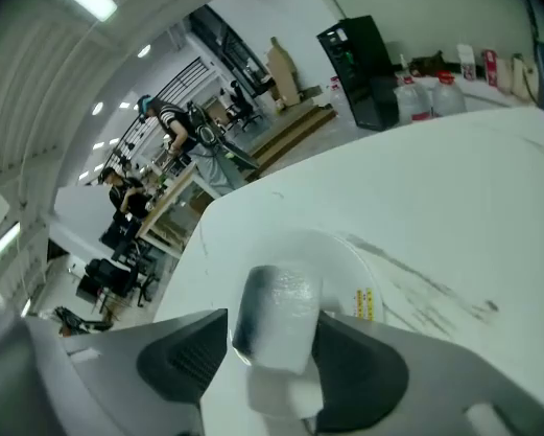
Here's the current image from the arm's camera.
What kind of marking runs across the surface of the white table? The tabletop has grey, marble-like streaks.
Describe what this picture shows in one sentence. A gripper holds a shiny, pale object over a white table in a workshop-like room, with people at a wooden workbench in the background.
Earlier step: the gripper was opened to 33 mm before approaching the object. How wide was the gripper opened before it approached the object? The gripper was opened to 33 mm.
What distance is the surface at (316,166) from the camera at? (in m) 0.243 meters
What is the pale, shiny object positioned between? It is between the two dark pads of the gripper.
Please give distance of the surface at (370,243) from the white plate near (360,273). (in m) 0.030 meters
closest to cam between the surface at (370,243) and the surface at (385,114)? The surface at (370,243)
